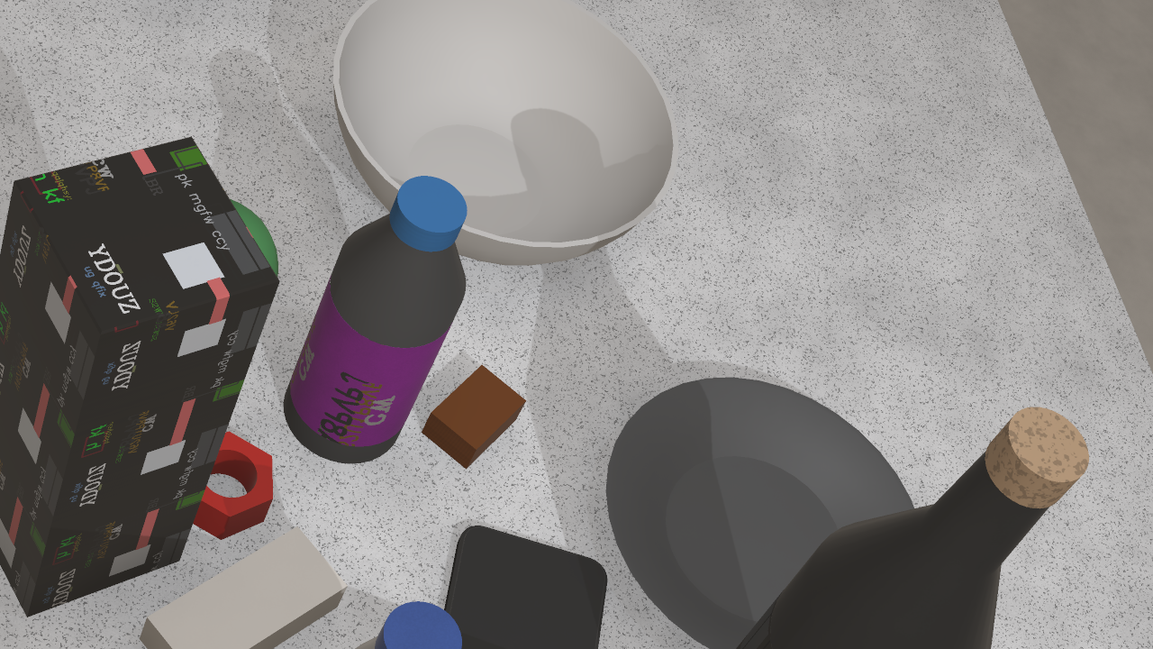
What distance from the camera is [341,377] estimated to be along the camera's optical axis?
0.93m

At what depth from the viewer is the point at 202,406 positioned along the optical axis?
0.82 m

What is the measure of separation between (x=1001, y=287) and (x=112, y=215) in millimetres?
594

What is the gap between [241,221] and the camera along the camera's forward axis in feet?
2.55

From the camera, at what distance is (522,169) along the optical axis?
112.2 centimetres

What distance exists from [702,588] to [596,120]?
270mm

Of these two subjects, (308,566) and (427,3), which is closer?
(308,566)

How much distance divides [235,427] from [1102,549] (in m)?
0.45

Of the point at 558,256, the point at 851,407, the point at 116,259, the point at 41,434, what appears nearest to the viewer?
the point at 116,259

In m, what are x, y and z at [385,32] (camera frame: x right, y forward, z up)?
(-0.099, 1.094, 0.150)

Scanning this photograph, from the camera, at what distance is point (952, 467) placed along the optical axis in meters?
1.10

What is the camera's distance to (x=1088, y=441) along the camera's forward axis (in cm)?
114.5

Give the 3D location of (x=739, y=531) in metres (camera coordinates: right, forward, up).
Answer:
(0.079, 1.027, -0.100)

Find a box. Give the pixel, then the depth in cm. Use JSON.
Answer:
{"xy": [118, 364], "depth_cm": 75.4}

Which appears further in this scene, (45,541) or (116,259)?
(45,541)

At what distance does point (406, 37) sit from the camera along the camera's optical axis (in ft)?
3.63

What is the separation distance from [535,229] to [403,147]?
81 millimetres

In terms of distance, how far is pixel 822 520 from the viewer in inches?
41.26
